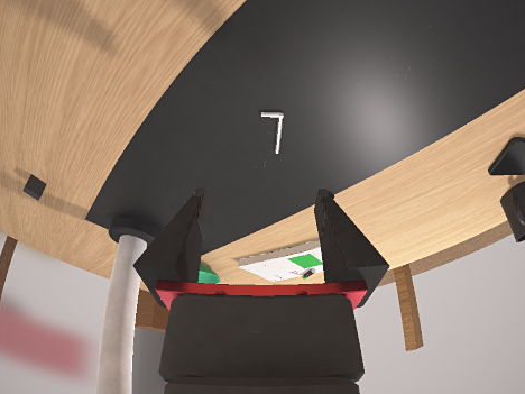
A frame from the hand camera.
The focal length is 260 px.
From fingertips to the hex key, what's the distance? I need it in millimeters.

About 82 mm

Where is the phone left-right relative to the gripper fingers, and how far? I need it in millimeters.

Right by 353 mm

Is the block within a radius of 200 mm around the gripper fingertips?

Nope

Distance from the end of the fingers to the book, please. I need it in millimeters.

About 322 mm

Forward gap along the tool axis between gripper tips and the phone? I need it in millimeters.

About 80 mm

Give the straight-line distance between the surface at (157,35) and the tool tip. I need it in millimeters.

About 134 mm

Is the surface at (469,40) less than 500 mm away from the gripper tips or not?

Yep

